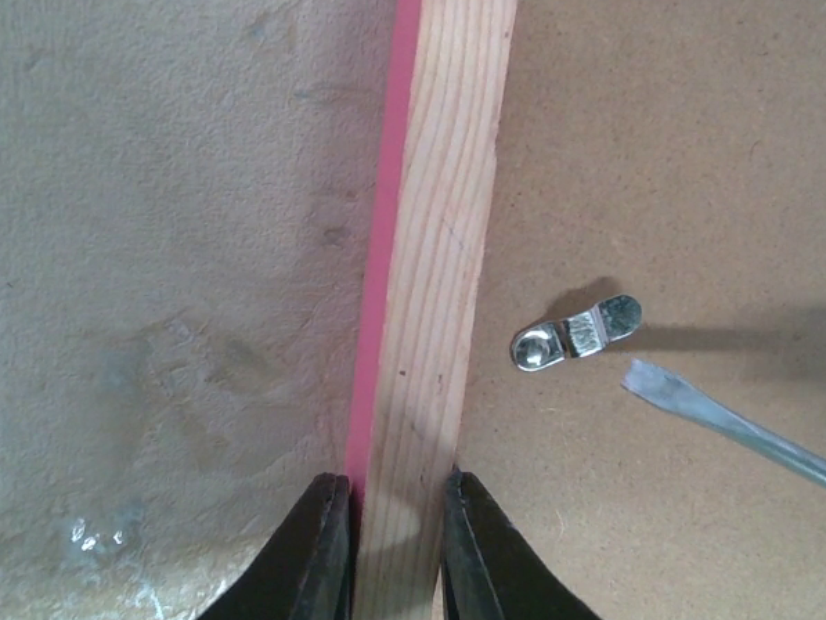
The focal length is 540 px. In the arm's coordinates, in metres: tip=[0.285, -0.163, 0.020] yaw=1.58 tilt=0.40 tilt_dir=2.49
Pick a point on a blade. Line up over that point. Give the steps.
Blade: at (720, 422)
Spot straight below the gripper: (396, 504)
Offset right in the picture ~ 0.063 m
Offset up in the picture ~ 0.010 m
Picture right, in the arm's axes = (cos(yaw), sin(yaw)) = (cos(1.58), sin(1.58)) = (-0.009, 1.000)
Picture up, in the arm's axes = (-sin(yaw), cos(yaw)) = (-1.000, -0.009)
Move = offset right * picture right + offset up * picture up = 0.063 * (-0.009, 1.000) + 0.010 * (-1.000, -0.009) = (-0.011, 0.063) m
Target = tip + move = (0.285, -0.163) + (-0.011, 0.063) = (0.274, -0.100) m
Length of the move = sqrt((-0.011)**2 + 0.063**2) = 0.064 m
Already lined up (within 0.02 m)? 0.064 >= 0.02, so no
